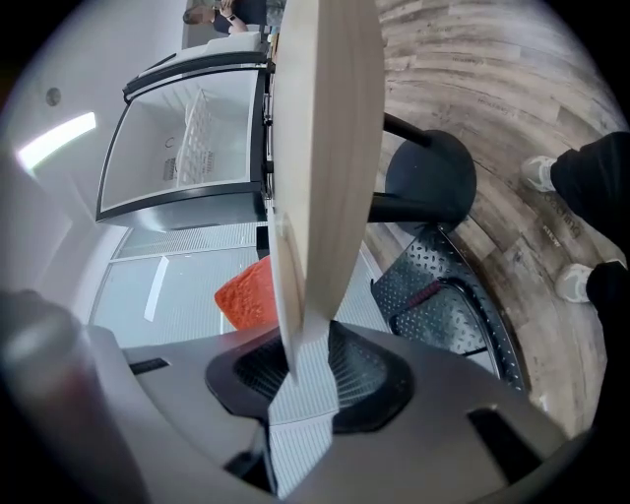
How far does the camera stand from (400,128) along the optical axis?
0.489m

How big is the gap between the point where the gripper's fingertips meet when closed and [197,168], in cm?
49.6

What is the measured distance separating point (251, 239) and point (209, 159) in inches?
28.27

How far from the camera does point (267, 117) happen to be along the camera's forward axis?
0.274 metres

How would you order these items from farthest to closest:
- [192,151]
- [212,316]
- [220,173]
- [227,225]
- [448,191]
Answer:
[227,225]
[212,316]
[448,191]
[220,173]
[192,151]

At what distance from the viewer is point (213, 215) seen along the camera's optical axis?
374mm

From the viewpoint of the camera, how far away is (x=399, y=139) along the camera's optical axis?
731 millimetres

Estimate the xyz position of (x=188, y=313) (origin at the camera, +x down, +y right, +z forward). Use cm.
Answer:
(37.0, -74.8, 68.8)

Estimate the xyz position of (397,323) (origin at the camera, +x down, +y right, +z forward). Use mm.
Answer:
(405, 461, 724)

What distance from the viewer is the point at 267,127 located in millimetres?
290

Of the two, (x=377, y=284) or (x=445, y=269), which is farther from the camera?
(x=377, y=284)

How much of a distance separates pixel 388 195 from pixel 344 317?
83.0 centimetres

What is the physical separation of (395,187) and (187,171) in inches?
39.80

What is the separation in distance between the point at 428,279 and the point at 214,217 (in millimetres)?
834

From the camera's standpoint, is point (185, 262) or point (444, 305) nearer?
point (444, 305)

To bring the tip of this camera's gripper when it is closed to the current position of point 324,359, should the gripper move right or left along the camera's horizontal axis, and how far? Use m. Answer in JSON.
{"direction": "right", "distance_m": 0.056}

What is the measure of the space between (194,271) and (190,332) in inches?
16.36

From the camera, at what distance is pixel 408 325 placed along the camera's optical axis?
646 mm

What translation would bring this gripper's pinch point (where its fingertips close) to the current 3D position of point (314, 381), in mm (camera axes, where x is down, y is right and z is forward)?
(586, 6, 486)

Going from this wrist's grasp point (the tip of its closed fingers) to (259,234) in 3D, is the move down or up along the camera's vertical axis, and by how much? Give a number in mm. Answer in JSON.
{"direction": "up", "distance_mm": 114}

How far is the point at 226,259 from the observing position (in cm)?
95.9

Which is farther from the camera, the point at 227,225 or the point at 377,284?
the point at 227,225

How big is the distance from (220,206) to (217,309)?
711mm

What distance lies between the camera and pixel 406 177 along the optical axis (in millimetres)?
735

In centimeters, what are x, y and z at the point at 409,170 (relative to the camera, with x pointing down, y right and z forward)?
(-45.8, 53.7, 70.6)

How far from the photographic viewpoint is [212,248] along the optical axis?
0.980m

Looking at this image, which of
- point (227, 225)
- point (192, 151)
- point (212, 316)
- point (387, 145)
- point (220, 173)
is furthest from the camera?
point (227, 225)
